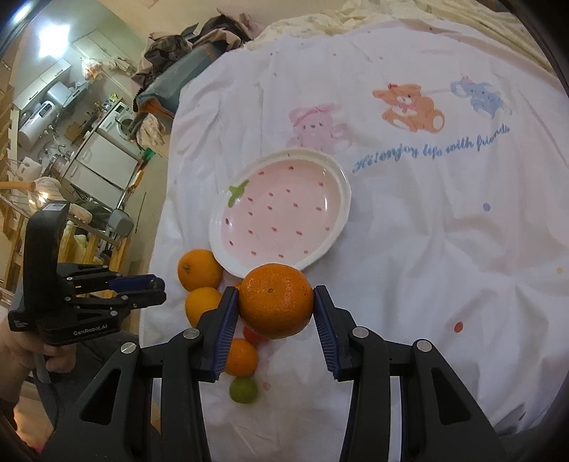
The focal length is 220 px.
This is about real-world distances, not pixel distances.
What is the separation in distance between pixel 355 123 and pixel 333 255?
0.690 feet

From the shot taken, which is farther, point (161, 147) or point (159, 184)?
point (159, 184)

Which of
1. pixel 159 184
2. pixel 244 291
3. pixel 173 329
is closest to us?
pixel 244 291

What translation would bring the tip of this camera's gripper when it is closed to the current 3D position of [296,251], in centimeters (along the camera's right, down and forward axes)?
(2.3, -1.9, 13.0)

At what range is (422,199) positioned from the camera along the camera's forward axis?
0.656 feet

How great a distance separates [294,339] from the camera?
0.211 m

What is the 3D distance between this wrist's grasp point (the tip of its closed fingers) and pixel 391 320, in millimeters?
116

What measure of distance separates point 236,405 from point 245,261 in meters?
0.180

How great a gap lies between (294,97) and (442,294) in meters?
0.434

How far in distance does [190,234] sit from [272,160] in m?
0.176

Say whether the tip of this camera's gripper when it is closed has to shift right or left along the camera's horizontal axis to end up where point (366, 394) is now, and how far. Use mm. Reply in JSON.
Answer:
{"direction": "right", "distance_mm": 24}

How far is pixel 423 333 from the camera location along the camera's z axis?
146mm

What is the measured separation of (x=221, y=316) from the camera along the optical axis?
0.285 feet

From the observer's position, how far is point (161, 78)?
1.422 feet

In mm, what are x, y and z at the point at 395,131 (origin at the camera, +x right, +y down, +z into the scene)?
(167, -146, 247)

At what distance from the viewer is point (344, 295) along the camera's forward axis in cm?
20.8

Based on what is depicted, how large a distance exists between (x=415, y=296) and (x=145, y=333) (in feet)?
1.227

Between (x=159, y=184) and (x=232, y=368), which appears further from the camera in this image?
(x=159, y=184)

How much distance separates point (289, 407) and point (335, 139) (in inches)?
13.73

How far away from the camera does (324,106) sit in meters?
0.342

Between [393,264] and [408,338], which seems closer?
[408,338]

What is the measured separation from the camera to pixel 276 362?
20.3 centimetres

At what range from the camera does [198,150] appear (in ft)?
1.419

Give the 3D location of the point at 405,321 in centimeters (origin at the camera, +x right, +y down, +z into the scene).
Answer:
(11.4, 7.5, 15.9)

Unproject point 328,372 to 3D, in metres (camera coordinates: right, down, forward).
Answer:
(0.048, 0.125, 0.170)

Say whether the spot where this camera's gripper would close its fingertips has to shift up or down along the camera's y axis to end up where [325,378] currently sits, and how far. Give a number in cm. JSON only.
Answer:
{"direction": "down", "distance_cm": 9.3}

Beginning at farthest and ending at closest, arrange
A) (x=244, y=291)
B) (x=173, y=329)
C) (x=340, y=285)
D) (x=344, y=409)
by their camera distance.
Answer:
1. (x=173, y=329)
2. (x=340, y=285)
3. (x=344, y=409)
4. (x=244, y=291)
